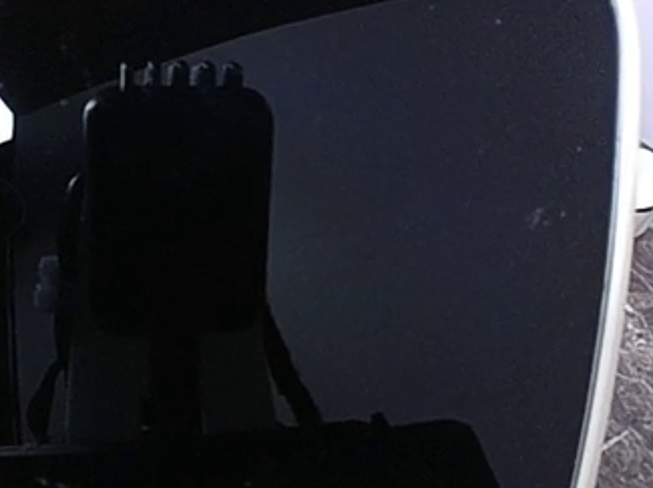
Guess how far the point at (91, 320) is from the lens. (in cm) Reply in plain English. I'd estimate 6.6 centimetres.
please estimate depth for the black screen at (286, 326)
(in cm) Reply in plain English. Looks like 7.3 centimetres.
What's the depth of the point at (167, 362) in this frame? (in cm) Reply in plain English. Maybe 7.0 centimetres.
